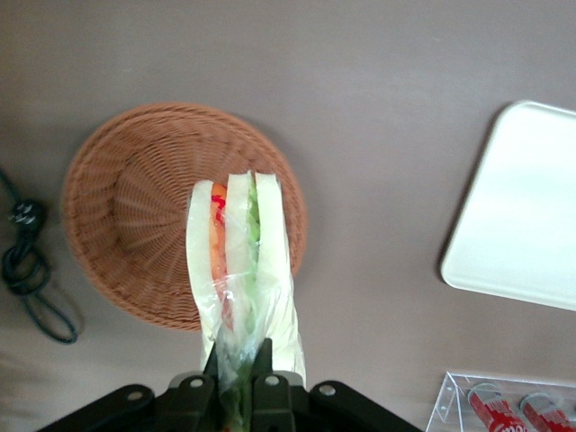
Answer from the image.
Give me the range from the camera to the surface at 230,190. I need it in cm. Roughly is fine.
About 18 cm from the camera.
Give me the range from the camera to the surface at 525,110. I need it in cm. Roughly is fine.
About 44 cm from the camera.
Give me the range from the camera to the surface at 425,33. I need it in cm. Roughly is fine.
About 41 cm from the camera.
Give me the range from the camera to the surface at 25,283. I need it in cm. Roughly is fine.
About 48 cm from the camera.
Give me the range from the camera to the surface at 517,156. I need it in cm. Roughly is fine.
About 46 cm from the camera.
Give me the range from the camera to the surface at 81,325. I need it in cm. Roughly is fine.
About 53 cm from the camera.
